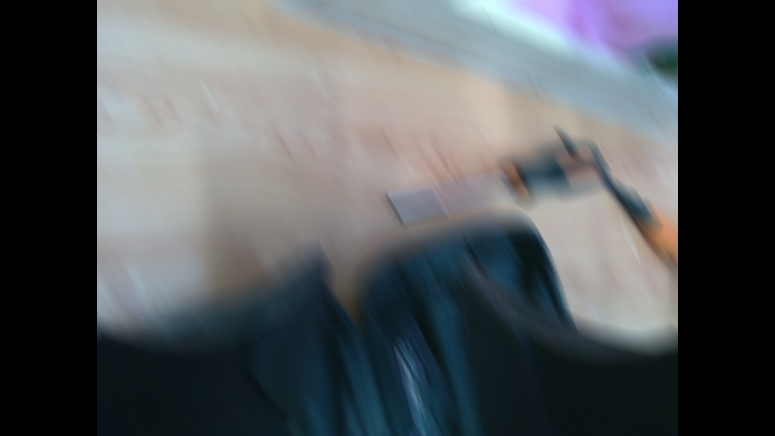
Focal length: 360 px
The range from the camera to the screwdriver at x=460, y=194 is 9.8 inches.
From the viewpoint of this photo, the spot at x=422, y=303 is 8.7 inches away.
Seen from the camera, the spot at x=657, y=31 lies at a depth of 10.0 inches.
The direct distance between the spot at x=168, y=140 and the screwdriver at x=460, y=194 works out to 7.0 inches.
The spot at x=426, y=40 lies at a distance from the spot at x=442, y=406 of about 9.3 inches.
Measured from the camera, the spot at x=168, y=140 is 7.2 inches away.
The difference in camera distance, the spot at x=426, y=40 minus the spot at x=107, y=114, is 2.8 inches.
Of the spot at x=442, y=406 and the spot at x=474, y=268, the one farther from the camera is the spot at x=442, y=406.
